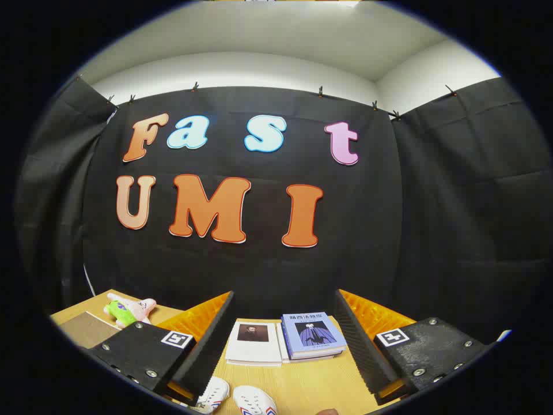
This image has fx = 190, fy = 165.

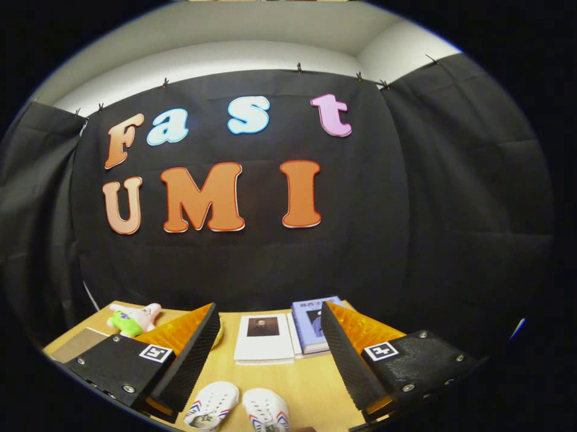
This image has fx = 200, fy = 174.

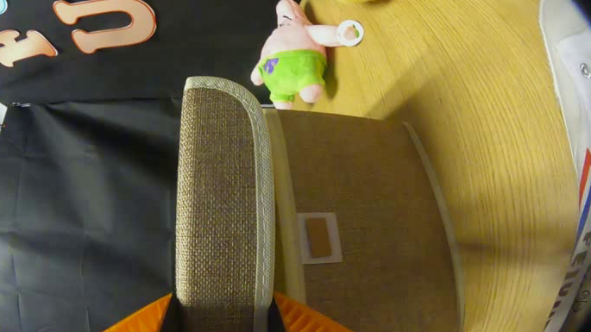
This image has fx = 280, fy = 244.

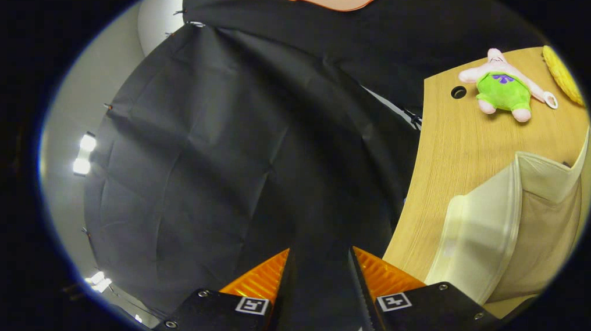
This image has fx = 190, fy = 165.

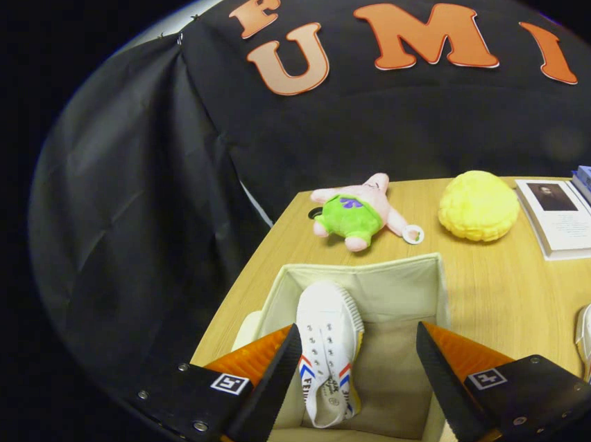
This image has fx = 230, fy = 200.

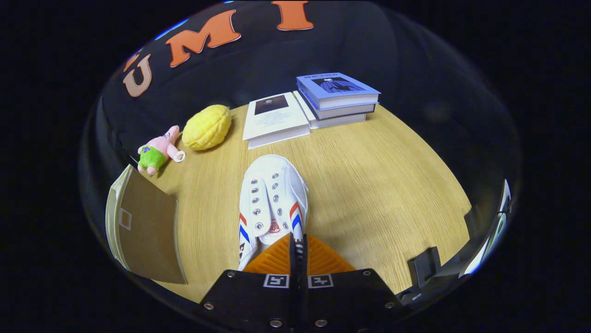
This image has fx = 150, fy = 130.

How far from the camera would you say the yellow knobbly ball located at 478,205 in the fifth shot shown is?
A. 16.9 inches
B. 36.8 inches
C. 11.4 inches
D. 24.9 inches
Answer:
C
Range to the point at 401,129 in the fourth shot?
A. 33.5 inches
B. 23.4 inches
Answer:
A
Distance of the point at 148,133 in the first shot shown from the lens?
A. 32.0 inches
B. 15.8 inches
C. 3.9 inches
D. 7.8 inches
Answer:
A
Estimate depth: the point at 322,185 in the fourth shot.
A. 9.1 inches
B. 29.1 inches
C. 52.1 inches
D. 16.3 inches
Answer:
B
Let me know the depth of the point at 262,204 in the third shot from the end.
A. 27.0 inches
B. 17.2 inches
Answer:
A
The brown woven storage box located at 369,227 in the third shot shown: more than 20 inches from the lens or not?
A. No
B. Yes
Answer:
A
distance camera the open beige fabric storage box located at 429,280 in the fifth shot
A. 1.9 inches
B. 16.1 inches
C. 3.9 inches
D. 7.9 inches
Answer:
D
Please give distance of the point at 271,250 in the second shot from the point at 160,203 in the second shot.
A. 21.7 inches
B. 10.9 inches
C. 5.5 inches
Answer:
A
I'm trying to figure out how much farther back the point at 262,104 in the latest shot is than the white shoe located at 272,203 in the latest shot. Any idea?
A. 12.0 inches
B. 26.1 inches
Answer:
A
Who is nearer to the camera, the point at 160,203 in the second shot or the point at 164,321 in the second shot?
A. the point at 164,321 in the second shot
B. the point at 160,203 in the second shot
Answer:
A
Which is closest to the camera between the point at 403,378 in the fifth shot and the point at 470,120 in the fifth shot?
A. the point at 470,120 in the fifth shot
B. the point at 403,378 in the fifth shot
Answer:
B
